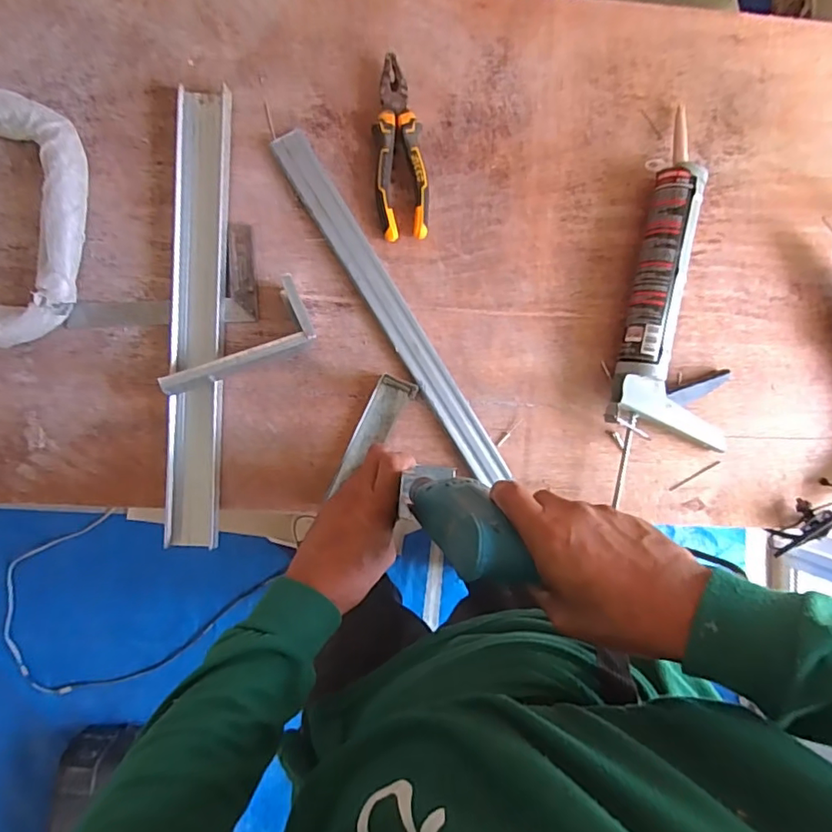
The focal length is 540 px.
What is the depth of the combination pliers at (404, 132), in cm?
58.2
